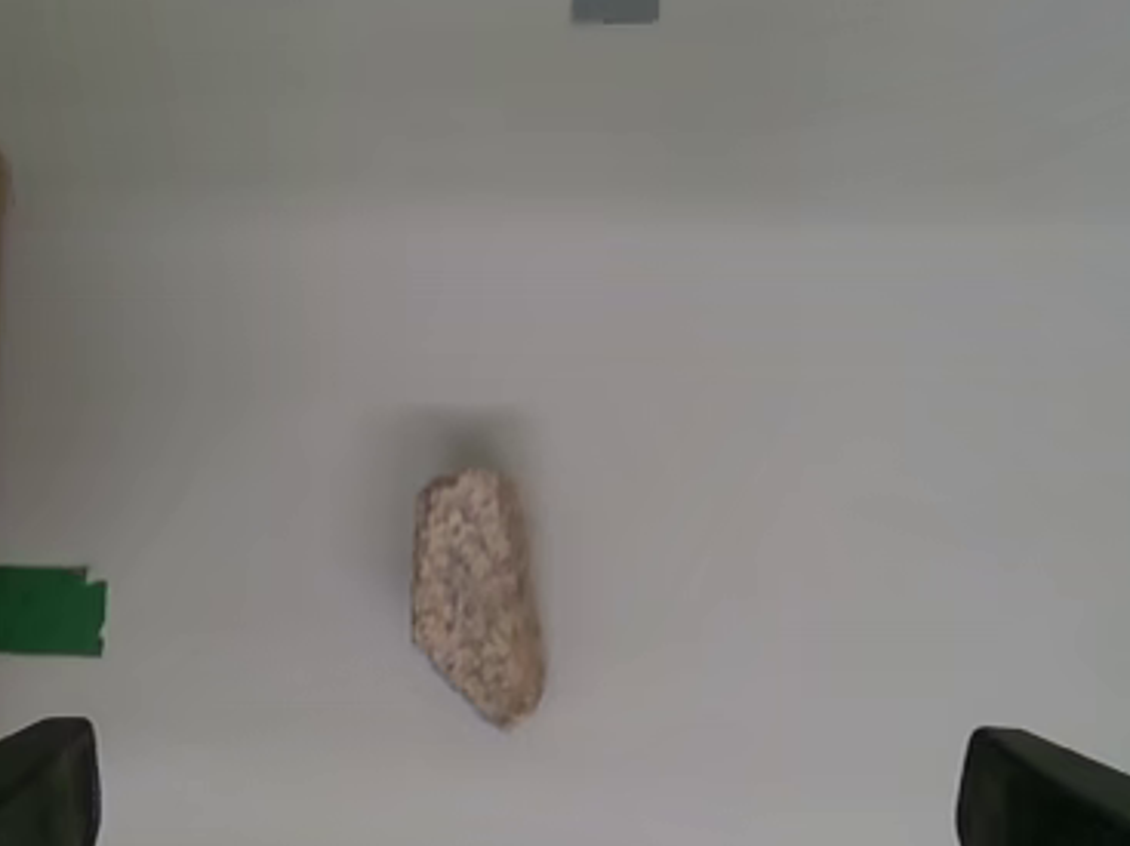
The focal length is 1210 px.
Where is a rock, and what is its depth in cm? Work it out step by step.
Pixel: (478, 626)
Endpoints: (453, 476), (490, 720)
Apparent span = √((490 - 453)² + (720 - 476)²) = 247 px
Physical span ≈ 6.3 cm
Depth = focal length · physical span / apparent span = 1210 · 6.3 / 247 = 30.9 cm
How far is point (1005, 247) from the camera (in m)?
0.319
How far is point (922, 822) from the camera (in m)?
0.321
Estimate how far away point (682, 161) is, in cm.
33.0
